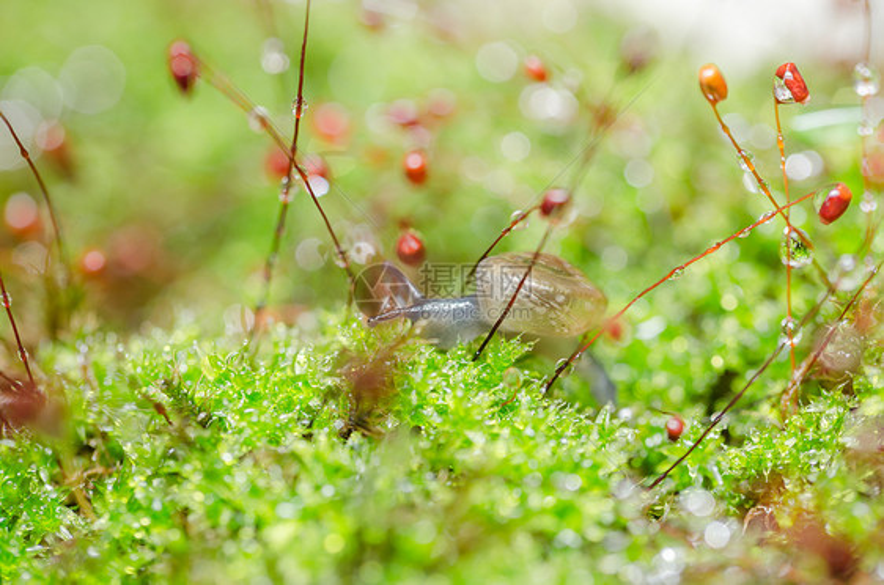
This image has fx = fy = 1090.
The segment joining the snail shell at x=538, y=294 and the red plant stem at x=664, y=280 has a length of 0.007 metres.
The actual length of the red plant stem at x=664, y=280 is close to 0.018 metres.
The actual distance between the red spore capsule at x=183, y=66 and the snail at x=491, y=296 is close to 0.026 metres.
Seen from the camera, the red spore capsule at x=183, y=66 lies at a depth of 0.069 metres.
